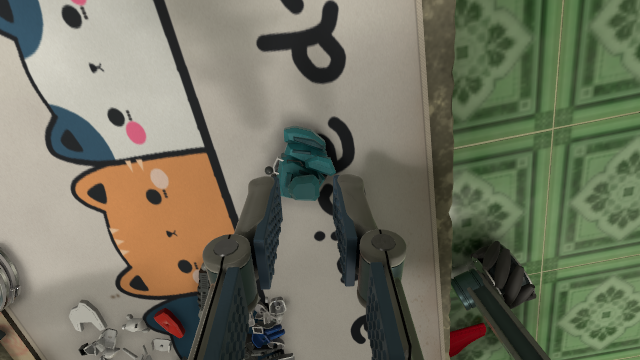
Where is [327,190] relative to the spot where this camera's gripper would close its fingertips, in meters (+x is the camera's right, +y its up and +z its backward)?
(0.010, 0.009, -0.064)

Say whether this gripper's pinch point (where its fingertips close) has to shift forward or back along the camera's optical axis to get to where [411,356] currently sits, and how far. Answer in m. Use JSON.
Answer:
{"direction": "back", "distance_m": 0.062}

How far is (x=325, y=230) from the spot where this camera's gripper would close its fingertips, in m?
0.077

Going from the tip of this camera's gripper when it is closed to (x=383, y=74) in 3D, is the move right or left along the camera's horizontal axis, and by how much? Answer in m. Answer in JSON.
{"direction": "right", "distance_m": 0.041}

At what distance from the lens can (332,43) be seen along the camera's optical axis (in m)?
0.168

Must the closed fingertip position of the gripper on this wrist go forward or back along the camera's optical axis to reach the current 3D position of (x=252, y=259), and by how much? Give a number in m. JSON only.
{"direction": "back", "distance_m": 0.021}

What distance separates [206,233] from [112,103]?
94mm

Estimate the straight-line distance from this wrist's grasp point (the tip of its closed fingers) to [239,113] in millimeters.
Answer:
81

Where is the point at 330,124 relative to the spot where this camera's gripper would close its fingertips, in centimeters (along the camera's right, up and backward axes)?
(1.2, 4.8, -4.8)

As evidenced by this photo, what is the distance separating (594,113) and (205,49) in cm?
62.9

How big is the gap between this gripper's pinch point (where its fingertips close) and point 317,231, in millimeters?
76

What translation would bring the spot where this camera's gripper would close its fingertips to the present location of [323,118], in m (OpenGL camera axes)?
(0.008, 0.052, -0.047)

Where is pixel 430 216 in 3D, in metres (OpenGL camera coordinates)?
(0.074, -0.024, -0.209)

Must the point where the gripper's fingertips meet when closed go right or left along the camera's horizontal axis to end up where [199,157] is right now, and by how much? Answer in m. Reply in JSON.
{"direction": "left", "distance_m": 0.067}

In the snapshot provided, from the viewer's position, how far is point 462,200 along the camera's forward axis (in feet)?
1.871

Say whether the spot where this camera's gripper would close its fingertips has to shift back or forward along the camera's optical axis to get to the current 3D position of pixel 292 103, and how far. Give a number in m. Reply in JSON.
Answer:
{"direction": "forward", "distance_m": 0.043}

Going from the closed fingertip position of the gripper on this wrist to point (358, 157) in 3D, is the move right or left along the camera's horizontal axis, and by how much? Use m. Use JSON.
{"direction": "right", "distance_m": 0.029}

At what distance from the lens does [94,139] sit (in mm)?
182

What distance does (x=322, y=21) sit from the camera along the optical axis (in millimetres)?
164

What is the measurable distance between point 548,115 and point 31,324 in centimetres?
69.0
